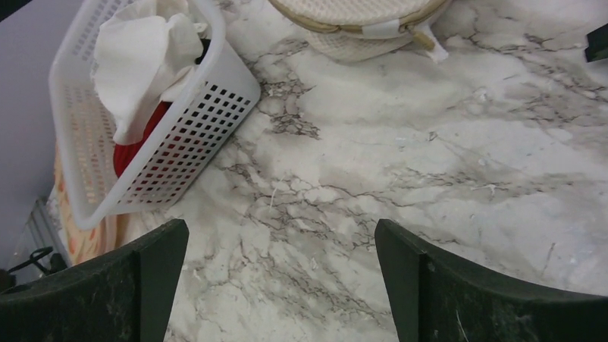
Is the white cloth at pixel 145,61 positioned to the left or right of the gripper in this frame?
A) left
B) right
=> A
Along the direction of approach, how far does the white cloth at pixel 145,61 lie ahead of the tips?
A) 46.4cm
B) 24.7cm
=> B
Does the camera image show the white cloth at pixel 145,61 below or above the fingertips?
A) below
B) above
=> B
